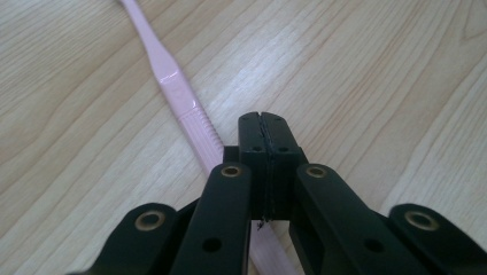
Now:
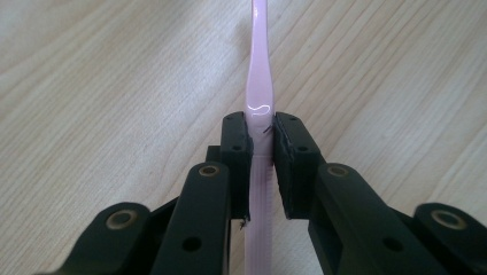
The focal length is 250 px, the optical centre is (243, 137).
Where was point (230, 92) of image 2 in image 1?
[148, 37]
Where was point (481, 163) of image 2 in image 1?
[464, 131]
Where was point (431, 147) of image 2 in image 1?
[397, 108]
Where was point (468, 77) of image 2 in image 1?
[428, 35]
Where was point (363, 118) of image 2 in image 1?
[310, 72]
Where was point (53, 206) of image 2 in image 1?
out of view
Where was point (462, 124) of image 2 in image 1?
[431, 84]
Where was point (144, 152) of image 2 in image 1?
[26, 99]
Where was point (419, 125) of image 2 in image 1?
[380, 83]
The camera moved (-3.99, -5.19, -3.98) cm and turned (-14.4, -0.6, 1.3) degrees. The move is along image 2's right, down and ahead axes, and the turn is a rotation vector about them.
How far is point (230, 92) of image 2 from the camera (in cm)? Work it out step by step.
Same point in image 1: (148, 37)
Lens distortion: small
With the camera's turn undone = (148, 37) rotated by (14.4, 0.6, -1.3) degrees = (134, -43)
Parallax in y = -43 − 92 = -135 px
Pixels from centre = -43 − 137 = -180 px
Depth = (focal length × move down − pixels from centre × move ahead) / parallax = (250 × (-5.19) − (-180) × (-3.98)) / (-135) = (-1297.5 − 716.4) / (-135) = -2013.9 / (-135) = 14.9 cm
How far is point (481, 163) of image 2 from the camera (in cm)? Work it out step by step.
Same point in image 1: (464, 131)
Lens distortion: small
With the camera's turn undone = (464, 131) rotated by (14.4, 0.6, -1.3) degrees = (477, 61)
Parallax in y = 61 − 163 = -102 px
Pixels from centre = 61 − 137 = -76 px
Depth = (focal length × move down − pixels from centre × move ahead) / parallax = (250 × (-5.19) − (-76) × (-3.98)) / (-102) = (-1297.5 − 302.48) / (-102) = -1599.98 / (-102) = 15.7 cm
